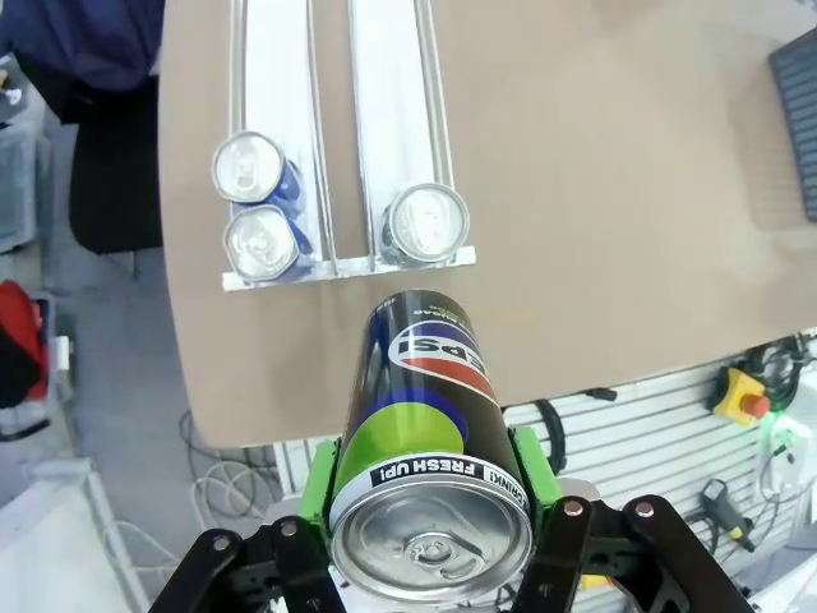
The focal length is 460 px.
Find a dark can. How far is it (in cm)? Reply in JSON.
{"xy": [424, 224], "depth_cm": 30.1}
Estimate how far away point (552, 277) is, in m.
0.470
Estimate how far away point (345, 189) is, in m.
0.431
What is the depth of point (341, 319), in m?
0.448
